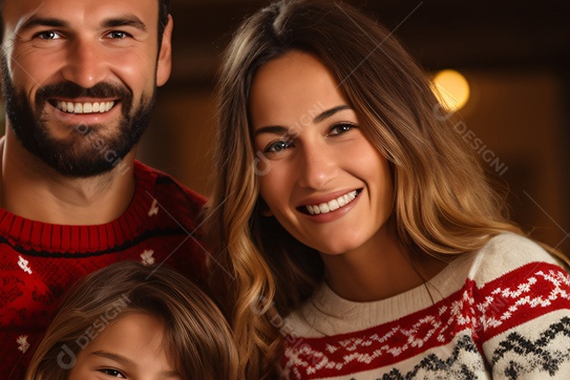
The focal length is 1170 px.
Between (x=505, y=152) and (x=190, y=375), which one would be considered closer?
(x=190, y=375)

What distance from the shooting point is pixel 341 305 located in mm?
1931

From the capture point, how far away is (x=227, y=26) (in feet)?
15.6

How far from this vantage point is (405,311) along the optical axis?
72.7 inches

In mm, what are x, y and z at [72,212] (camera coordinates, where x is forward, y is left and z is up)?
(2012, 369, -39)

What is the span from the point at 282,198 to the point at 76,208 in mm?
389

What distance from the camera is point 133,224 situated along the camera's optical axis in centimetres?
208

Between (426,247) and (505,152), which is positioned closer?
(426,247)

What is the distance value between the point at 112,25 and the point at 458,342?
772 mm

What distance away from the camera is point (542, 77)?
7.08m

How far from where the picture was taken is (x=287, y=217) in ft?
6.16

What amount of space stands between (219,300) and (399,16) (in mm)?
2970

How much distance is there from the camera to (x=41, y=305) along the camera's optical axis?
1.93m

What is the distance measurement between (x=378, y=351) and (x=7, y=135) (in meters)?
0.75

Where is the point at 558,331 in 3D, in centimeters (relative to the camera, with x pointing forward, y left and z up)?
(169, -39, -20)

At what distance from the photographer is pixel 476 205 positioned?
1.94 m

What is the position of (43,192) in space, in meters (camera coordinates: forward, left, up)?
(1.98, 0.42, 0.00)

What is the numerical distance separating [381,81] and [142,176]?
0.54 metres

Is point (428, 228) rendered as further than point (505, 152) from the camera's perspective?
No

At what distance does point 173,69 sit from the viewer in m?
5.04

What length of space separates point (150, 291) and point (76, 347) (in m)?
0.15
